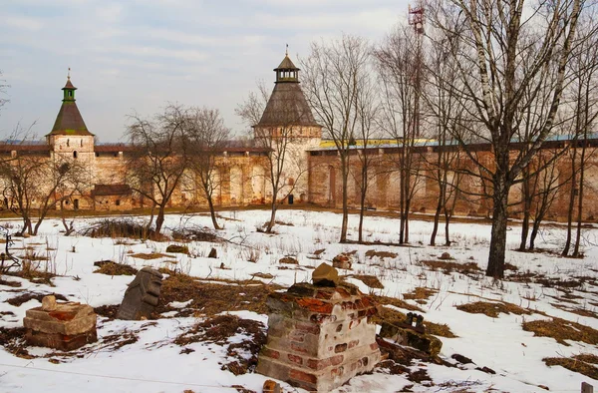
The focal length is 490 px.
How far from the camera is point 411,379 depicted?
14.5 feet

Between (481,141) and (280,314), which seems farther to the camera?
(481,141)

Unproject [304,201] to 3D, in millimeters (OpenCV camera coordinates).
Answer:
(462, 462, 40938)

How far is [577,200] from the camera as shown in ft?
84.3

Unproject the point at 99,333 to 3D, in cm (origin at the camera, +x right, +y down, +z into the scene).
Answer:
(-208, 143, 506)

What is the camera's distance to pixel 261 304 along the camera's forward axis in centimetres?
627

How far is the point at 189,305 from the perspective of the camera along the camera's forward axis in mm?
6289

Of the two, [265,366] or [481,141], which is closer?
[265,366]

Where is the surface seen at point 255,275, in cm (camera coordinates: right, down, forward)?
(-78, 142, 870)

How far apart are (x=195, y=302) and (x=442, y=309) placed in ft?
11.9

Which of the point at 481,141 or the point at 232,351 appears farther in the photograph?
the point at 481,141

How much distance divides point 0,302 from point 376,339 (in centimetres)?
428

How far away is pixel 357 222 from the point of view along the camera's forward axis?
89.0 ft

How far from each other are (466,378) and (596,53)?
10.5 m

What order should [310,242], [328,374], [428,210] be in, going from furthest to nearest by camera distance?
[428,210] > [310,242] > [328,374]

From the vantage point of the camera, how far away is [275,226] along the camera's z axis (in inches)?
953

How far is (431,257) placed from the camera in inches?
566

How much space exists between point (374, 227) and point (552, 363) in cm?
2021

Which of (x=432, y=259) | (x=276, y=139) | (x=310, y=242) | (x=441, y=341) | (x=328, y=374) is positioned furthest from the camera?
(x=276, y=139)

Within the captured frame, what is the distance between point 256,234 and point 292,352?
16.2 m

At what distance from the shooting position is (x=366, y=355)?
4.48 meters

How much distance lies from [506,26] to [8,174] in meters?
13.1

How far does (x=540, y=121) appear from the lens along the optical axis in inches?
520
